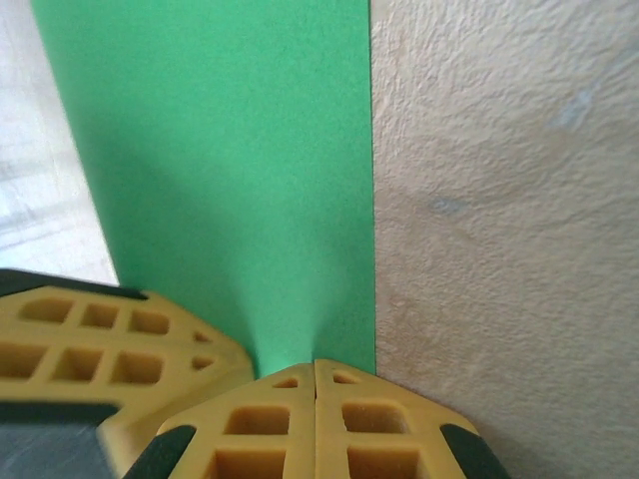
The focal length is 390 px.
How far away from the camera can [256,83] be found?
0.070m

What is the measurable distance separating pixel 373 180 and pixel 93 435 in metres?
0.069

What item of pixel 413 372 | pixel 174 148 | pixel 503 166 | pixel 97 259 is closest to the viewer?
pixel 503 166

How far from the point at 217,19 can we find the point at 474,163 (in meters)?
0.053

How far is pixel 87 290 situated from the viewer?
0.109 metres

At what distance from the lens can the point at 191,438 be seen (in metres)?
0.060

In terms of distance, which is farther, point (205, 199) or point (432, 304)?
point (205, 199)

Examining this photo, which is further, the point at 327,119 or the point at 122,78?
the point at 122,78

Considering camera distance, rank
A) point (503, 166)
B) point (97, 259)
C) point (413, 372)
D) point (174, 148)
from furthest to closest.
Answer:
point (97, 259) → point (174, 148) → point (413, 372) → point (503, 166)

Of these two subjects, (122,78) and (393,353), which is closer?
(393,353)

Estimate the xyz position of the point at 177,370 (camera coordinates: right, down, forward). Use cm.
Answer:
(-3.3, 3.1, 9.1)

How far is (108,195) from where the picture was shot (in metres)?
0.119

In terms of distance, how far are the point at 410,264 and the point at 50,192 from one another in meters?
0.222

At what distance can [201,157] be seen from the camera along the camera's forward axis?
88mm

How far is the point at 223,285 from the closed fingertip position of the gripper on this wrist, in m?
0.034

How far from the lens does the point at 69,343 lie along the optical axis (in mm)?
88

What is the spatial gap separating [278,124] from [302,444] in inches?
2.08

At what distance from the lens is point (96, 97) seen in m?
0.103

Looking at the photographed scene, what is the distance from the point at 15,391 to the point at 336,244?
0.219 feet

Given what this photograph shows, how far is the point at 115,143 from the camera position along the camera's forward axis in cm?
10.6

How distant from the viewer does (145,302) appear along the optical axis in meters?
0.113

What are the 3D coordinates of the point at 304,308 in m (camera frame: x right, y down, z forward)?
(-0.003, 0.015, 0.084)

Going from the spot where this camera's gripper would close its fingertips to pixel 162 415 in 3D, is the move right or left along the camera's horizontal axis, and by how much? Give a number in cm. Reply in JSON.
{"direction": "left", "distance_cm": 3.3}

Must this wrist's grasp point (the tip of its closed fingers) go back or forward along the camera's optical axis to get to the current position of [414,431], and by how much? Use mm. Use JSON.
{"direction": "back", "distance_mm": 31}

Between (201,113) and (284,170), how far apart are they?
2.4cm

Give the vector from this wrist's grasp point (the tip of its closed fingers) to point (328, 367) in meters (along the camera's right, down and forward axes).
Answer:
(0.002, -0.005, -0.008)

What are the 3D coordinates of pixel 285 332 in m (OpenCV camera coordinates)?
(-0.008, 0.022, 0.092)
